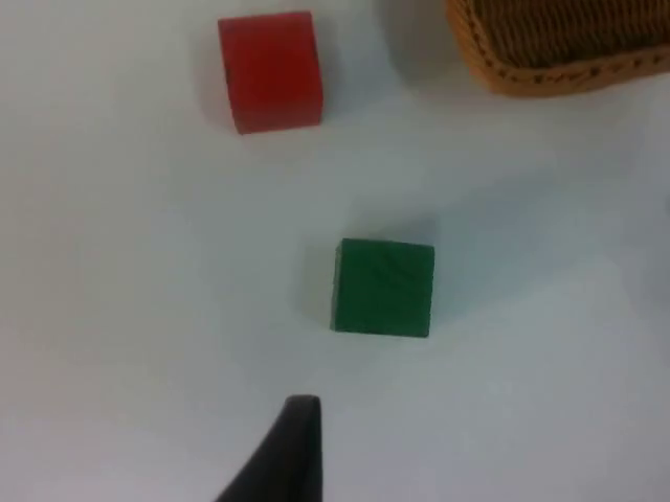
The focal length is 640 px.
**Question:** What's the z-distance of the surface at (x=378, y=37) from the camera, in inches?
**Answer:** Its depth is about 15.5 in.

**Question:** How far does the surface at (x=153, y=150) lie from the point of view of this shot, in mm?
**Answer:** Roughly 377 mm.

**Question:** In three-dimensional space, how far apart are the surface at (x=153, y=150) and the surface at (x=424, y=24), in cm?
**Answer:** My estimate is 18.1 cm.

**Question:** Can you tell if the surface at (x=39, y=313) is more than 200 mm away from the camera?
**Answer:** Yes

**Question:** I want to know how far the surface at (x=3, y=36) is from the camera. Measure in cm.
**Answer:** 38.0 cm or so.

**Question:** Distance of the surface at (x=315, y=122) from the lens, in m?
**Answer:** 0.377 m, roughly.

